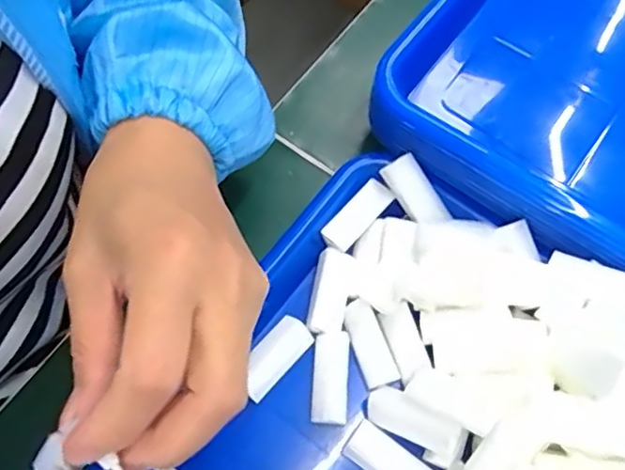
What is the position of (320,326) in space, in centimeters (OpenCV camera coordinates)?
(0.4, 4.9, 32.3)

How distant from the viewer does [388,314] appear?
12.75 inches

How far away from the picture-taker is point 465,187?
0.332 metres

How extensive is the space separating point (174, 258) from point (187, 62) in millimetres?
110

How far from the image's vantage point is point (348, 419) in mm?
313

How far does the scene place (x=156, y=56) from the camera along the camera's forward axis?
0.270 metres

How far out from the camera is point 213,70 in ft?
0.895

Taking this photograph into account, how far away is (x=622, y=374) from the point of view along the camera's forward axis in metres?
0.270

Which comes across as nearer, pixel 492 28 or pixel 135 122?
pixel 135 122

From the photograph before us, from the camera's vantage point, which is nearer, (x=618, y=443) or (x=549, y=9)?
(x=618, y=443)

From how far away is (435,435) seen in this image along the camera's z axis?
29.0 centimetres

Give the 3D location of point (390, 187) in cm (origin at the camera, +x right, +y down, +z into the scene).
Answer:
(4.5, -2.7, 34.3)

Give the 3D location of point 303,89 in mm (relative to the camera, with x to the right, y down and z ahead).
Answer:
(-6, -104, 434)

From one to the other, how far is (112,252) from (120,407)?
2.27 inches

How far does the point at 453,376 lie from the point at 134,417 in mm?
162

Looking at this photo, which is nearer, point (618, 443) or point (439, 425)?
point (618, 443)

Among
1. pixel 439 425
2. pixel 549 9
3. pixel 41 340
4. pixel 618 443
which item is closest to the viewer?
pixel 618 443

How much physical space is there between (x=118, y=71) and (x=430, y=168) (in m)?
0.172

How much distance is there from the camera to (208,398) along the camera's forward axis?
207 mm

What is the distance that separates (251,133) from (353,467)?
0.571 feet

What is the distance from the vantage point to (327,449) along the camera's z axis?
308mm

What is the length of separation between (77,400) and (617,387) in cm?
22.5

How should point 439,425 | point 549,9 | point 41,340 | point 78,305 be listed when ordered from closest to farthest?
point 78,305 → point 439,425 → point 41,340 → point 549,9
